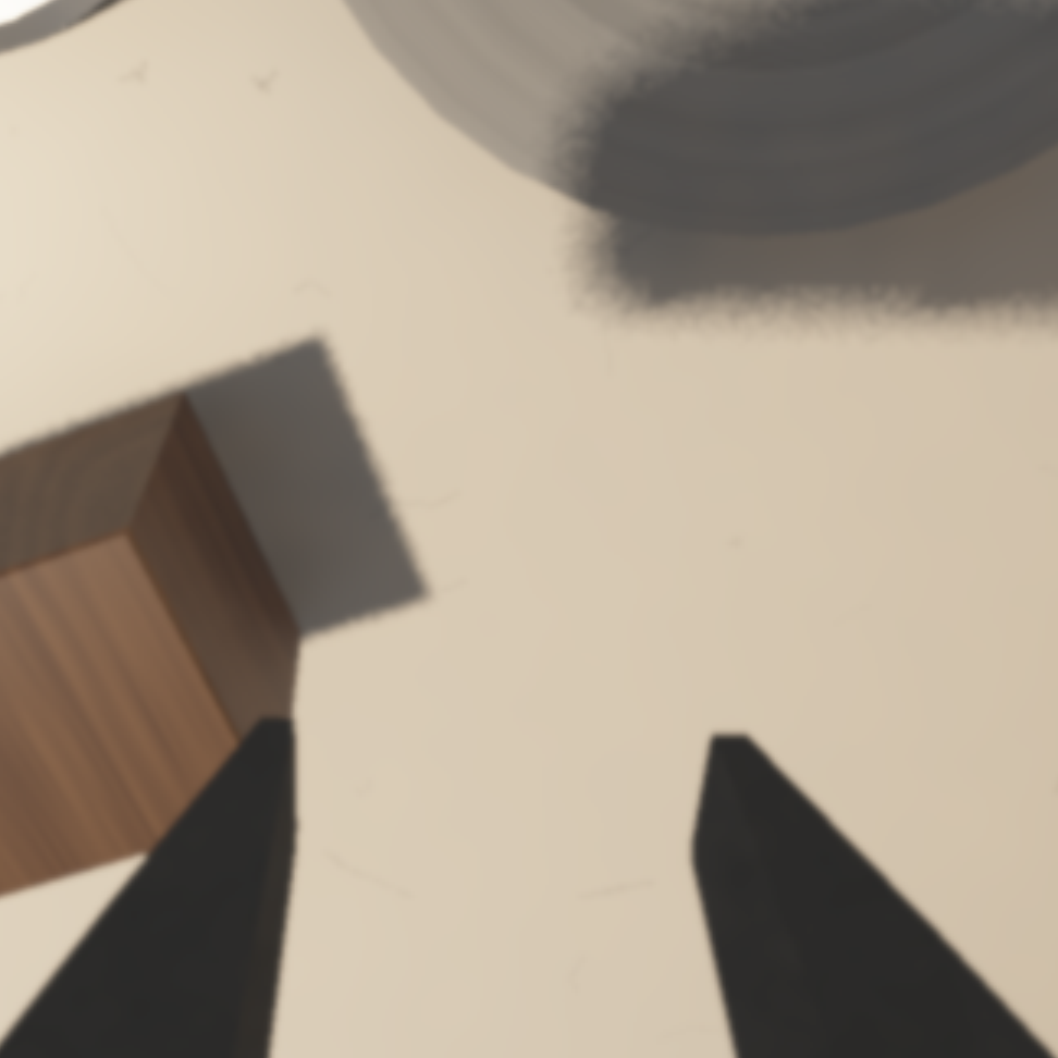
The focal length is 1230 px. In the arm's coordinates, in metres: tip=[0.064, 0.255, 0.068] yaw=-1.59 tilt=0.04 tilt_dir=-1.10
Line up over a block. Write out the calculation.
Block: at (60, 648)
Spot straight below the gripper: (449, 389)
Gap right in the image ≈ -0.062 m
Gap up in the image ≈ -0.022 m
Image right, in the arm's axes = (cos(yaw), sin(yaw)) = (cos(-1.59), sin(-1.59)) = (-0.019, -1.000)
Image up, in the arm's axes = (-sin(yaw), cos(yaw)) = (1.000, -0.019)
Move = gap right × image right + gap up × image up = -0.062 × (-0.019, -1.000) + (-0.022) × (1.000, -0.019) = (-0.021, 0.062) m
Goal = tip + move = (0.064, 0.255) + (-0.021, 0.062) = (0.043, 0.317) m
Distance to move = √((-0.021)² + 0.062²) = 0.065 m
Lined up before the move (within 0.02 m)? 0.065 ≥ 0.02, so no
